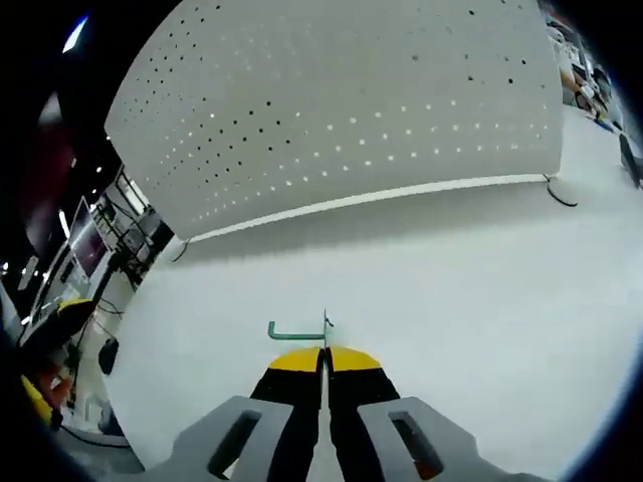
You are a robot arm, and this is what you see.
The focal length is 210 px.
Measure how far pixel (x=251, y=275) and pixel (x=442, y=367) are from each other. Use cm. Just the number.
21.5
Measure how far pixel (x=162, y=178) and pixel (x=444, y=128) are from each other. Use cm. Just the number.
43.5
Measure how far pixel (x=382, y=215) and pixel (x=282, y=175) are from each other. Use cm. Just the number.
13.1
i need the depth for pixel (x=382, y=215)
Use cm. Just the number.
22.4
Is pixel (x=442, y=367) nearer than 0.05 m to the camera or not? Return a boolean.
False
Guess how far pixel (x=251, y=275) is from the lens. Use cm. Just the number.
24.0
